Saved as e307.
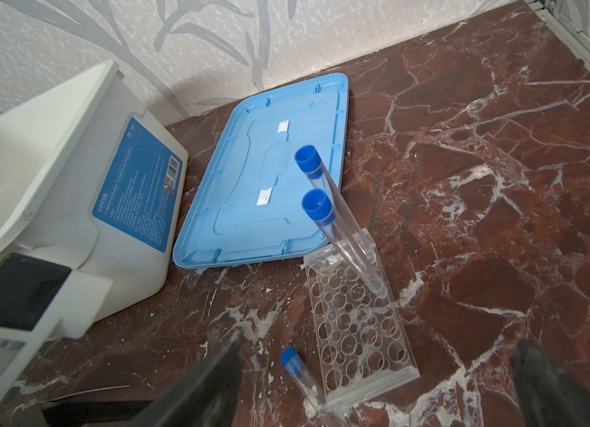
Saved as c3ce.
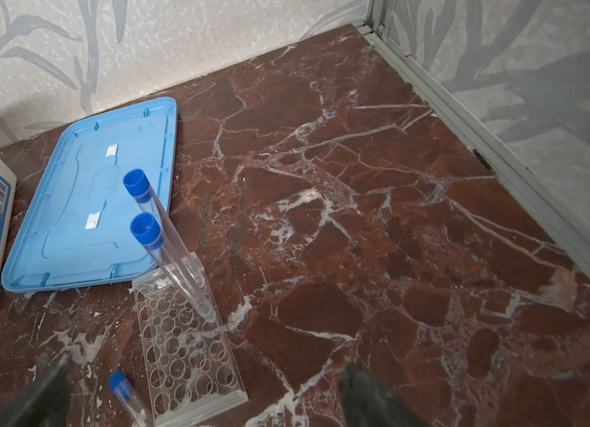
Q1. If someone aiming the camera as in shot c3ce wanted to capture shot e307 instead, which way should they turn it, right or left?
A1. Left

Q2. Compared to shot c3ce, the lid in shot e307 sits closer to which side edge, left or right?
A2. Right

